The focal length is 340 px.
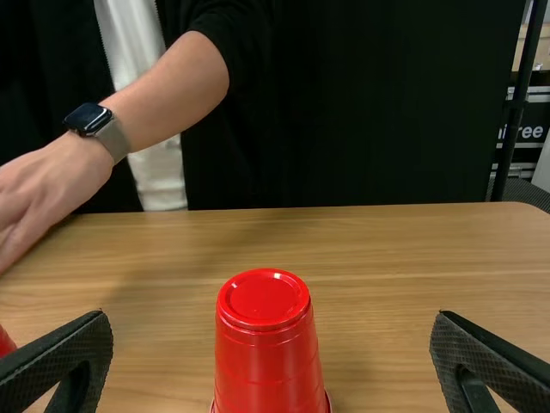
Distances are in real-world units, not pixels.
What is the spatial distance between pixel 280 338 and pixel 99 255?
40.3 centimetres

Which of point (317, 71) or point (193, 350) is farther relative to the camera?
point (317, 71)

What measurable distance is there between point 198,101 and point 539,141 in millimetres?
2245

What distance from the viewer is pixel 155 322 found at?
14.27 inches

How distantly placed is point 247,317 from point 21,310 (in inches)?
13.48

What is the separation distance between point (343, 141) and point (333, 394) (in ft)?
1.731

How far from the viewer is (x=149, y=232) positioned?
56.4 centimetres

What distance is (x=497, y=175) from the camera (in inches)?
41.67

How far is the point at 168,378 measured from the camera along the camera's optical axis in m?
0.295

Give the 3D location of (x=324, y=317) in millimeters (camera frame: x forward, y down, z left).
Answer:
(358, 118, -59)

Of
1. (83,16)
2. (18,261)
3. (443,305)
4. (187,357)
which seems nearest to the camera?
(187,357)

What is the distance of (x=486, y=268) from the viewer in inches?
16.81

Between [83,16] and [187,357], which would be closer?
[187,357]

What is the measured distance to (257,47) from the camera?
457 millimetres

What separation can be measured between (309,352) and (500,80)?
0.803 m

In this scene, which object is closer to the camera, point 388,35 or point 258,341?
point 258,341

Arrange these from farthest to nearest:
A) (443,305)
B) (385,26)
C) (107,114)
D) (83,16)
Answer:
1. (385,26)
2. (83,16)
3. (443,305)
4. (107,114)

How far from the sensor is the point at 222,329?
8.06 inches

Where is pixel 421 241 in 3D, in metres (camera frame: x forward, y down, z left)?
(0.497, 0.050, -0.227)

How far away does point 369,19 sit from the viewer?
2.046 feet

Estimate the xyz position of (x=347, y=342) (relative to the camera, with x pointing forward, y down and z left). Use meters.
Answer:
(0.325, 0.132, -0.076)

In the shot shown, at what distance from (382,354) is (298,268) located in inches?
6.42

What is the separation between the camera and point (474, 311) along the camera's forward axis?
356 millimetres
